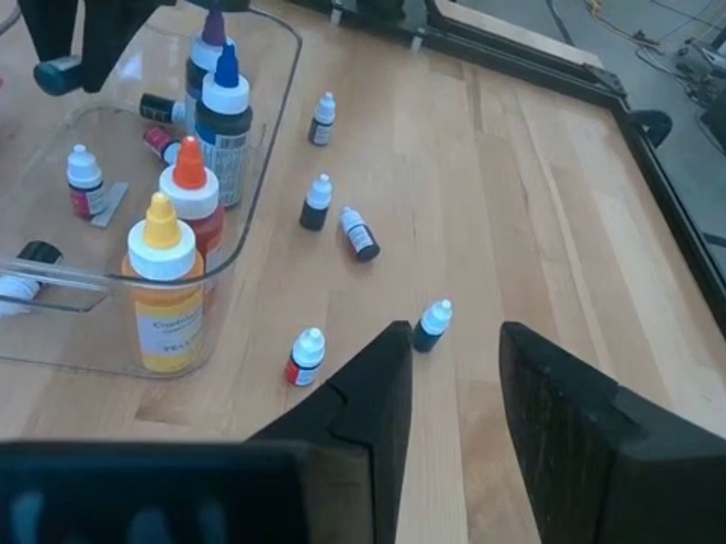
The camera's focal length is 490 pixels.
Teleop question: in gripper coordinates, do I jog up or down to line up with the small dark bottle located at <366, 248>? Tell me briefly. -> You'd move down.
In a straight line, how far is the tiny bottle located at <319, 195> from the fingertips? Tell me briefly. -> About 268 mm.
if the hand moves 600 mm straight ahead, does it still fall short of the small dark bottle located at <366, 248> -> No
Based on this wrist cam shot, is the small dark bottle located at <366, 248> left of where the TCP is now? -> Yes
